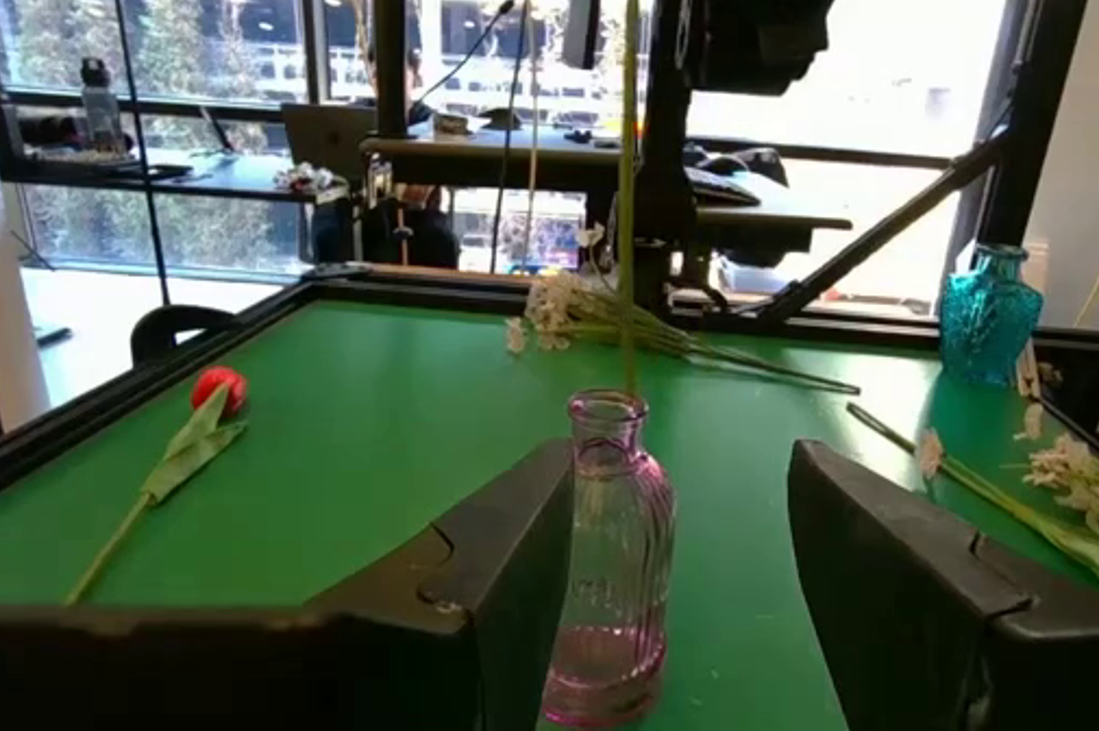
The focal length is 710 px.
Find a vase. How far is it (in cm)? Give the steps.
Location: (991, 310)
Opposite edges: (981, 380), (1000, 247)
Size in pixels = sqrt((1000 - 981)^2 + (380 - 247)^2) = 134 px
Real size ≈ 13.0 cm
Distance = focal length * real size / size in pixels = 710 * 13.0 / 134 = 68.9 cm
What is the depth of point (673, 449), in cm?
51.2
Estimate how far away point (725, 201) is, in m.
1.222
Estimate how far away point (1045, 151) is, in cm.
68.2
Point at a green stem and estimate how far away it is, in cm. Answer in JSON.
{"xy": [144, 499], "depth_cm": 39.5}
